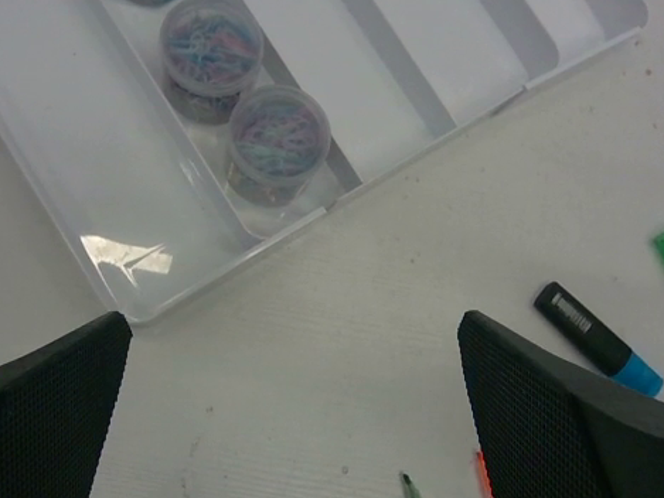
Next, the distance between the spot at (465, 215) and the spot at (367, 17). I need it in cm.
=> 16 cm
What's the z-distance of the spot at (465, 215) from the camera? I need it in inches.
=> 16 in
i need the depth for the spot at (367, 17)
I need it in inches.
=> 15 in
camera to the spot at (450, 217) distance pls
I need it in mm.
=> 395 mm
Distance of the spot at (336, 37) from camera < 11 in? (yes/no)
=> No
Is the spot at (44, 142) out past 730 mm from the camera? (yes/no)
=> No
